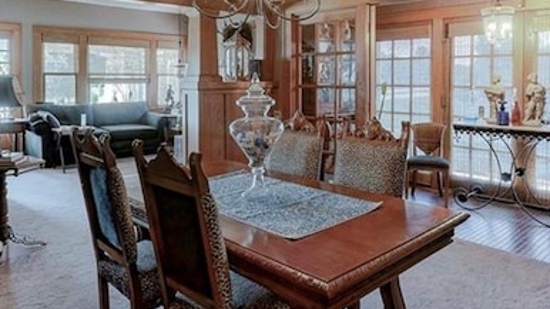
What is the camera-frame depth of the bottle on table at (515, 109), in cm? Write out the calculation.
Edges: (516, 88), (513, 125)
True size parallel to the image plane ≈ 37.0 cm
Apparent size = √((516 − 513)² + (125 − 88)²) = 37 px
Focal length ≈ 480 px
Depth = focal length × true size / apparent size = 480 × 37.0 / 37 = 480.0 cm
